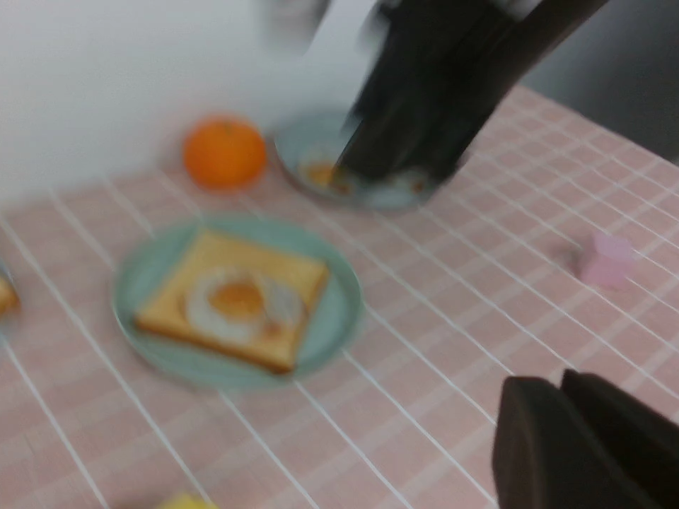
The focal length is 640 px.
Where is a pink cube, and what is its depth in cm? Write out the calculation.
Location: (605, 260)
Edges: (600, 285), (612, 236)
Size in pixels = √((612 − 600)² + (285 − 236)²) = 50 px
Real size ≈ 4.6 cm
Depth = focal length × real size ÷ size in pixels = 640 × 4.6 ÷ 50 = 58.9 cm
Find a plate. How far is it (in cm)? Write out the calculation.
Location: (184, 361)
Edges: (112, 301), (363, 301)
Size in pixels = 363 − 112 = 251 px
Real size ≈ 18.7 cm
Depth = focal length × real size ÷ size in pixels = 640 × 18.7 ÷ 251 = 47.7 cm
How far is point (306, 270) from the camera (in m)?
0.497
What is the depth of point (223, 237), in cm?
51.8
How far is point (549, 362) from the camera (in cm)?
51.0
